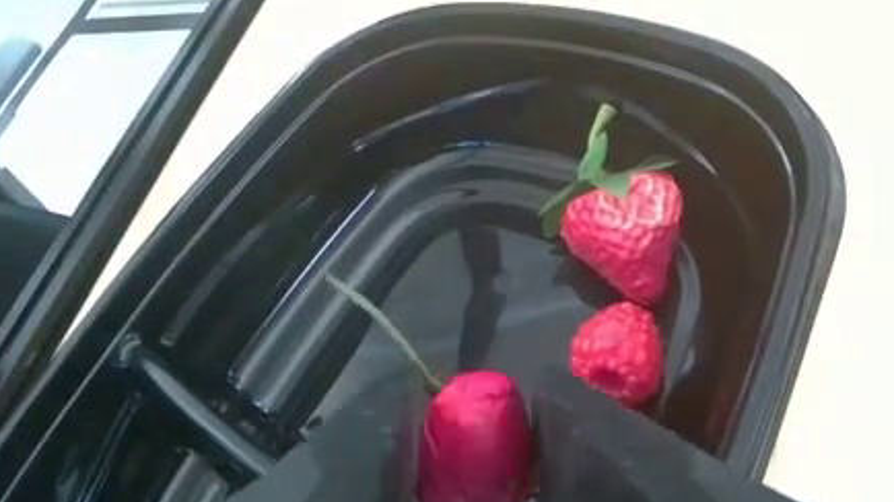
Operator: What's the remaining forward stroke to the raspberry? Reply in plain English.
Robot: Roughly 2.3 inches.
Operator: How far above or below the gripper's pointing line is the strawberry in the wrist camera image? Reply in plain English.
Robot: Estimate: 0.4 inches up.
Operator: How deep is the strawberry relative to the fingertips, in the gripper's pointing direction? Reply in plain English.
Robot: Roughly 3.1 inches ahead of the tips.
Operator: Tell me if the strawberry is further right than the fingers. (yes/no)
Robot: yes
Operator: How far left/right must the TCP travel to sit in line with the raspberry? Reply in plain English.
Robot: It comes to 1.7 inches to the right.
